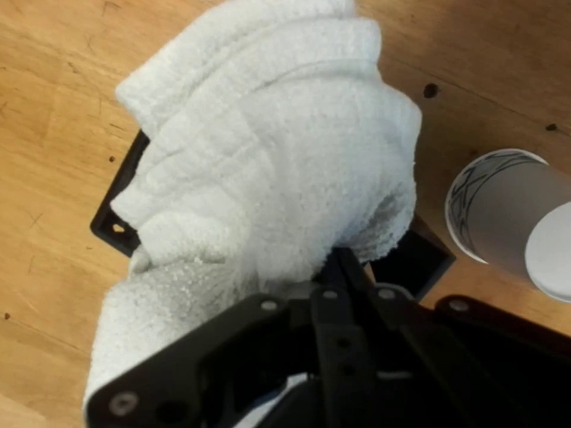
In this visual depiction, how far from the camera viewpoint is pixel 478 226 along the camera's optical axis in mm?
259

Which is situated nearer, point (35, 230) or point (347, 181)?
point (347, 181)

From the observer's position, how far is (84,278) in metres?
0.336

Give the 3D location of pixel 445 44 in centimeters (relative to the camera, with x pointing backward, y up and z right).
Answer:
(-27.8, 10.4, 9.8)

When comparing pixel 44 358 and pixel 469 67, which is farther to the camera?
pixel 44 358

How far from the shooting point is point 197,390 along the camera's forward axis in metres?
0.090

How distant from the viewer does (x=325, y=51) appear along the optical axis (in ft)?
0.510

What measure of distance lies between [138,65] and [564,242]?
0.882ft

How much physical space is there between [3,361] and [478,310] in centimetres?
39.4

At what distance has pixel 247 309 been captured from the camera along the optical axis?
0.386ft

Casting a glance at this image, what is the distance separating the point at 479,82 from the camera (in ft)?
0.923

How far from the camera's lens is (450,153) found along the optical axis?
0.960ft

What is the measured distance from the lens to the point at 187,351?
0.099 meters

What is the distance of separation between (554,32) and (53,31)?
32.1cm

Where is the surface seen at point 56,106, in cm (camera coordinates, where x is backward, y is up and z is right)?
(-30.5, 7.8, -16.5)

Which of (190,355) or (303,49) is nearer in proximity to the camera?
(190,355)

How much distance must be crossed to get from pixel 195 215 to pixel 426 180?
0.622 ft

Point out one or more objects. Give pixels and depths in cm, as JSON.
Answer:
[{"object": "towel", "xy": [276, 160], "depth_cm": 15.1}]
